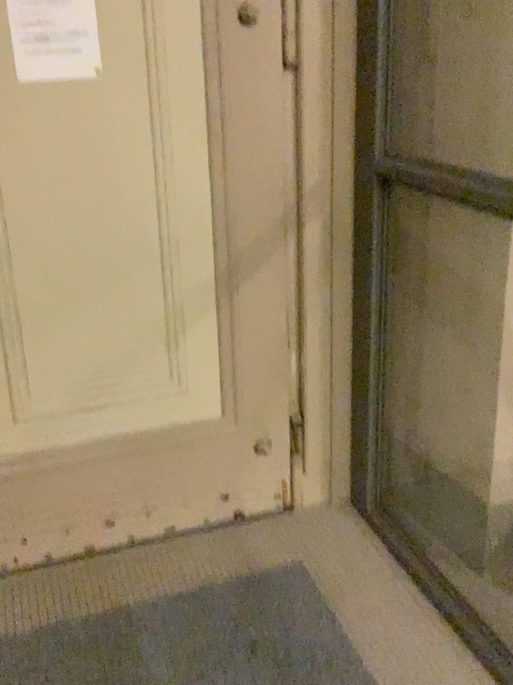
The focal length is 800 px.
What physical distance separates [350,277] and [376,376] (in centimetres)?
38

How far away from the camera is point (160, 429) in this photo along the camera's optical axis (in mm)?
2442

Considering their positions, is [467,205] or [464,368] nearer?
[467,205]

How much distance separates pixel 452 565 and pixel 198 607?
76cm

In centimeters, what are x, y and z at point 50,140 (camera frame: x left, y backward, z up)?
(53, -207, 52)

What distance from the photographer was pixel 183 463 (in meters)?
2.50

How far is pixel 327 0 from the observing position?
7.06 ft

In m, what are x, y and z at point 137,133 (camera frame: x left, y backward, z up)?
(0.31, -2.13, 0.56)

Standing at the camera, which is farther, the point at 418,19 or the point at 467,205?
the point at 418,19

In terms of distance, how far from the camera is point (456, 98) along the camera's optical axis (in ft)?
6.96

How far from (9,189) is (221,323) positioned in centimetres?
70

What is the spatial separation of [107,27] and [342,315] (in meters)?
1.05

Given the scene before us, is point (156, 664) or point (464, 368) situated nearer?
point (156, 664)

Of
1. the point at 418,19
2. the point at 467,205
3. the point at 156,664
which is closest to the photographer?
the point at 467,205

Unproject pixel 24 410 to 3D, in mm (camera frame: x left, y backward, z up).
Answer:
(654, -2289, -190)

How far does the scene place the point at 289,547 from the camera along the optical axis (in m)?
2.49

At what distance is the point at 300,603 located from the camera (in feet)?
7.33

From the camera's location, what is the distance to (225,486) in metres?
2.56

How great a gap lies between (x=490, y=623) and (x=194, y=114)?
5.24ft

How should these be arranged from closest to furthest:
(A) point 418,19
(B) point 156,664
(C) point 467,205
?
(C) point 467,205 < (B) point 156,664 < (A) point 418,19

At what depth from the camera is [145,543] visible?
2.52 metres

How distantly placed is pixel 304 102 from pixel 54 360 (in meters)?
1.01

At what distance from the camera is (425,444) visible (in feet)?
8.27
